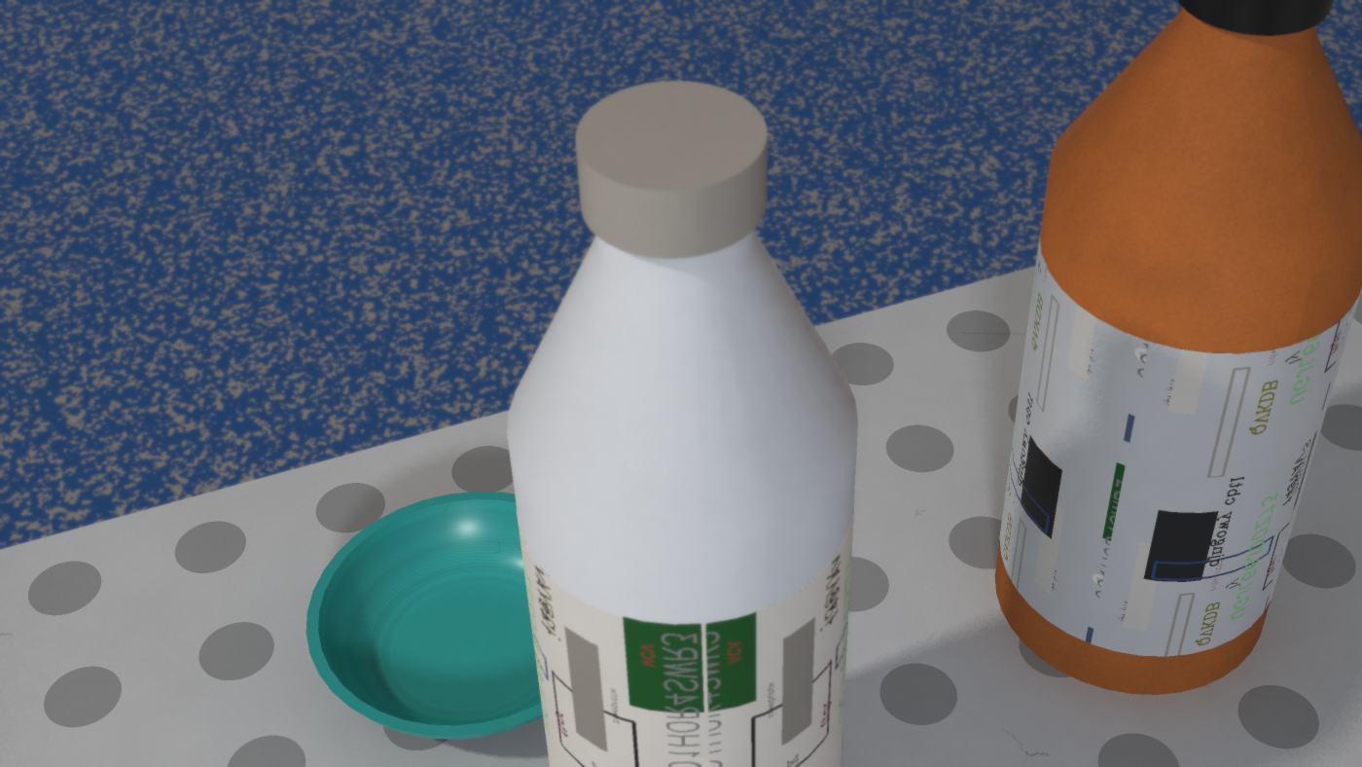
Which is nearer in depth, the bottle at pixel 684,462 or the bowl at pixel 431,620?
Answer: Should be the bottle.
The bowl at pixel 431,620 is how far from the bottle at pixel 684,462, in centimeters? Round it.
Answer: 19 cm or so.
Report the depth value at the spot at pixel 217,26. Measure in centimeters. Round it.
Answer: I'd estimate 236 cm.
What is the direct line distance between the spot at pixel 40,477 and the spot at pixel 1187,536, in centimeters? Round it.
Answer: Roughly 153 cm.
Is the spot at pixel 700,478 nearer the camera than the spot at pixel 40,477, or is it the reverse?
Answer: It looks like the spot at pixel 700,478 is nearer.
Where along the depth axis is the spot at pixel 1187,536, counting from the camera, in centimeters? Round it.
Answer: Looks like 41 cm.
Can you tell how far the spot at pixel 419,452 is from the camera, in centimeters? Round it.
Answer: The depth is 52 cm.
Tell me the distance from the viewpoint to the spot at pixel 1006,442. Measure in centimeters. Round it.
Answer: The depth is 51 cm.
